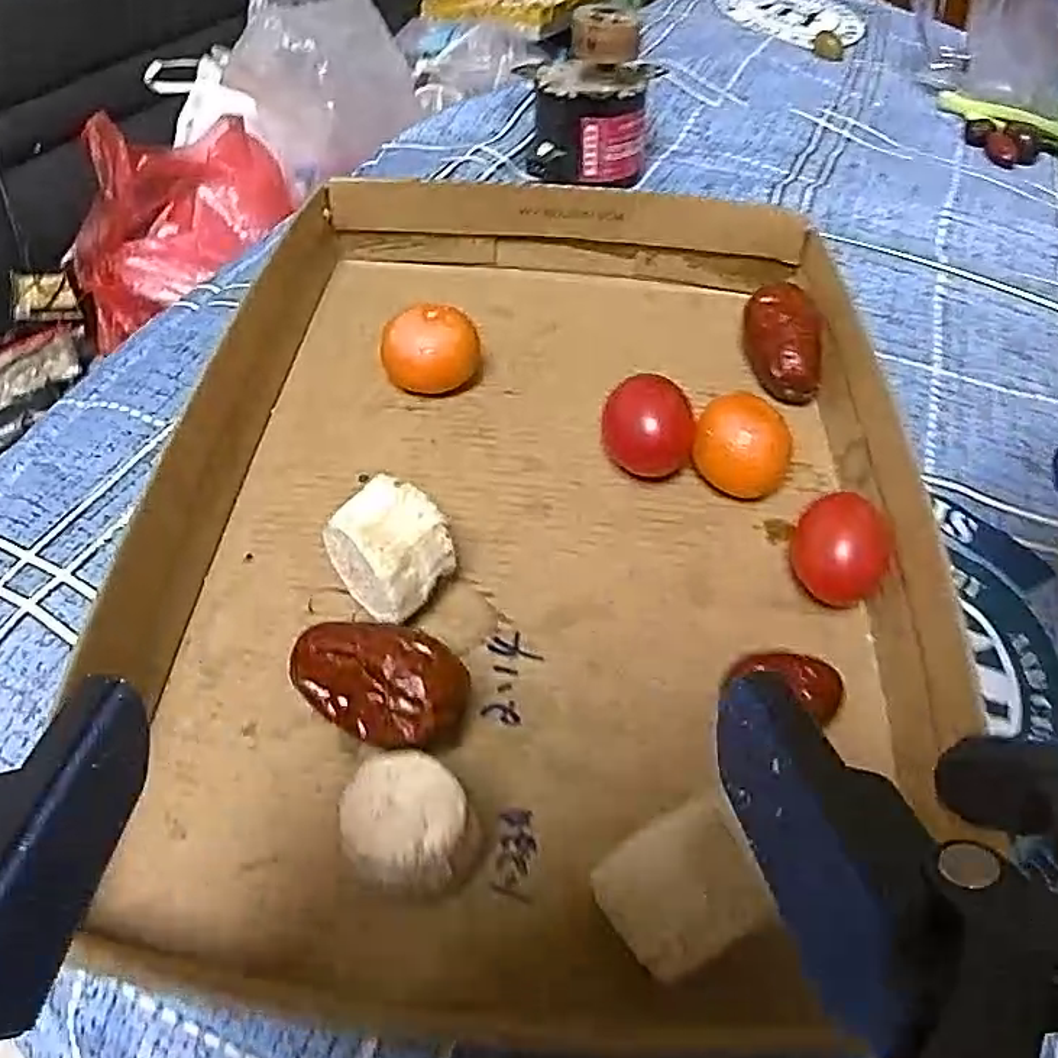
Horizontally in the image, the shallow cardboard tray at (874, 424) is, relative to the white chunk, to the right.
The horizontal direction the white chunk must move in the image to reach the dark jar is right.
the depth move for the shallow cardboard tray at (874, 424) to reach the dark jar, relative to the camera, is farther
toward the dark jar, the camera-relative depth direction for the white chunk: farther
The vertical direction in the picture that takes the dark jar to the shallow cardboard tray at (874, 424) is down.
In image terms, the vertical direction the dark jar must move to reach the white chunk is down.
